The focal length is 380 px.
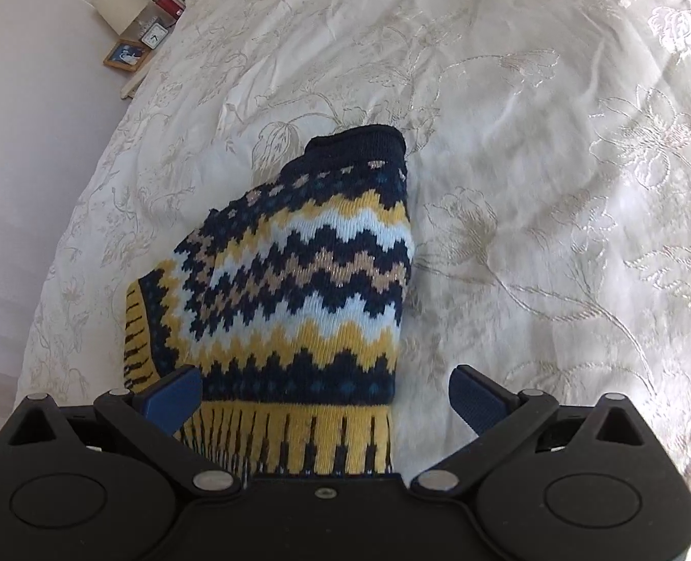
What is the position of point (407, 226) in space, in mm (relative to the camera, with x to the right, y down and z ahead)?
(32, -28, 190)

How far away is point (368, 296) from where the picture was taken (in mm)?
169

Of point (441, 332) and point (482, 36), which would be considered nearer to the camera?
point (441, 332)

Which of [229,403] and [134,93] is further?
[134,93]

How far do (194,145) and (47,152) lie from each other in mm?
1189

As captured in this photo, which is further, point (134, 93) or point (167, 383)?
point (134, 93)

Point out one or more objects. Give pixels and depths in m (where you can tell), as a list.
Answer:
- lamp (119, 6): 1.055 m
- nightstand (132, 87)
- cream bedspread (553, 161): 0.164 m

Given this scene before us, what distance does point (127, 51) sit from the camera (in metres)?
1.231

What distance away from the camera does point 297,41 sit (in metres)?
0.351

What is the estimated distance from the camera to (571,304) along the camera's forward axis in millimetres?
151

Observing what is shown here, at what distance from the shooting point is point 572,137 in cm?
16.0

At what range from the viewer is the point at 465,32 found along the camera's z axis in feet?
0.729

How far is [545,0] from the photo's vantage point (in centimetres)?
18.8

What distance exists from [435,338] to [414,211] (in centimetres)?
7.0

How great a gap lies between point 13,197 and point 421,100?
1413 mm

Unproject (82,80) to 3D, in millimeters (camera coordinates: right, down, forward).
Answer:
(-1095, -849, 1152)

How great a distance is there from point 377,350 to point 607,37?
23.3 centimetres

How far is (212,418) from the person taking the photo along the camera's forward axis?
7.57 inches
